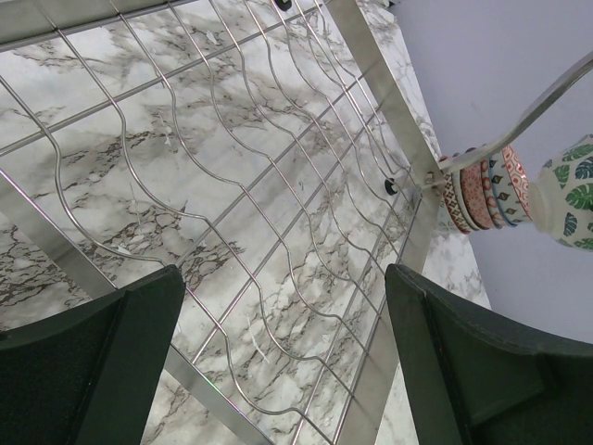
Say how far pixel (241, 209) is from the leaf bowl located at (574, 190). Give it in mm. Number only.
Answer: 288
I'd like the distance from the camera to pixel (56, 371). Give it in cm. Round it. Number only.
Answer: 7
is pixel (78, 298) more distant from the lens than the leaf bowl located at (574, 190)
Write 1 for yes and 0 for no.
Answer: 0
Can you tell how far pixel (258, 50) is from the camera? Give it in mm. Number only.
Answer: 355
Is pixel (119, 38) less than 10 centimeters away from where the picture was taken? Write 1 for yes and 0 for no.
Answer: 0
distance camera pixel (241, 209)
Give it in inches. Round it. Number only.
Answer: 11
